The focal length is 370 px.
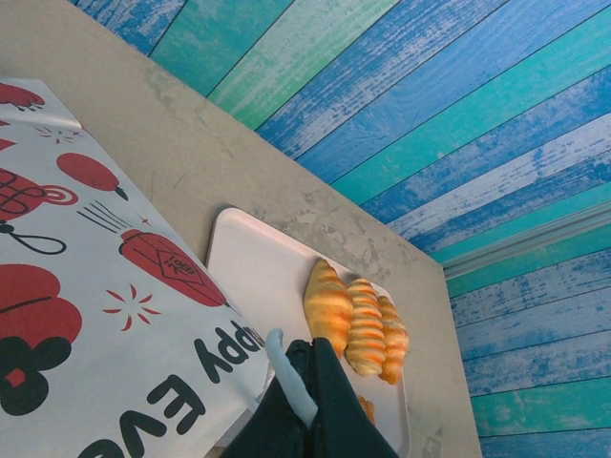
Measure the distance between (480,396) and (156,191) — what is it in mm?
799

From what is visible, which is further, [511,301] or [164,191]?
[511,301]

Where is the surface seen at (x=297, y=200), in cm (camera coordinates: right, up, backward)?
(-1.6, 4.7, -61.1)

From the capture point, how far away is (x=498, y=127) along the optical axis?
628 millimetres

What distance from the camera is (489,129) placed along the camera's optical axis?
24.88 inches

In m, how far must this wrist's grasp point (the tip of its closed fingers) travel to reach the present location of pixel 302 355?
0.014

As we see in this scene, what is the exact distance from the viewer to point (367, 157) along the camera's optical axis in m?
0.682

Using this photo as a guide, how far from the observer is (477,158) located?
0.686 meters

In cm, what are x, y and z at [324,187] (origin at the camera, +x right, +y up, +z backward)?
(3.1, 7.7, -68.9)

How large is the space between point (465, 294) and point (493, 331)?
11.6cm

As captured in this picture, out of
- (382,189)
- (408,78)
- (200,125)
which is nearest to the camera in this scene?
(200,125)

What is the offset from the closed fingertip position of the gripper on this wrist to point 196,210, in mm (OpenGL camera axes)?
(-135, 56, -355)

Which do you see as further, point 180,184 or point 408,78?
point 408,78

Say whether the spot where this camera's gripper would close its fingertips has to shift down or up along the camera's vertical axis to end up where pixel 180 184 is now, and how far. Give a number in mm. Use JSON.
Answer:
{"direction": "up", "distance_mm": 87}

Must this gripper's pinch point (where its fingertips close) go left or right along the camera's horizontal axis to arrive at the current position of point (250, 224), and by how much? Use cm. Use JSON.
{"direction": "left", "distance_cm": 7.7}

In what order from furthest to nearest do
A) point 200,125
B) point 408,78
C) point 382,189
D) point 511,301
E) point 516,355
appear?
point 511,301
point 516,355
point 382,189
point 408,78
point 200,125

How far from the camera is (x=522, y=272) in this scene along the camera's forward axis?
86.8cm

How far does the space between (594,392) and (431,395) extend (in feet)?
1.003

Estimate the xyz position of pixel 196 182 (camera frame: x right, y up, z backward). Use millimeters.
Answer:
(-139, 59, -468)

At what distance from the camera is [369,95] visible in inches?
22.72

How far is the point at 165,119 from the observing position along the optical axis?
0.472 metres

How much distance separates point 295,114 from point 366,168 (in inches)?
7.13

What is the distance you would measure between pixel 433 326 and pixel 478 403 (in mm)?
211

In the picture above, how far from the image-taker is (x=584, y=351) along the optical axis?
719 millimetres

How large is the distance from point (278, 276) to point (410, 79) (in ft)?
1.147

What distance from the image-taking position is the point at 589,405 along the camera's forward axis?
2.232 ft

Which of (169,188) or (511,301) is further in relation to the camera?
(511,301)
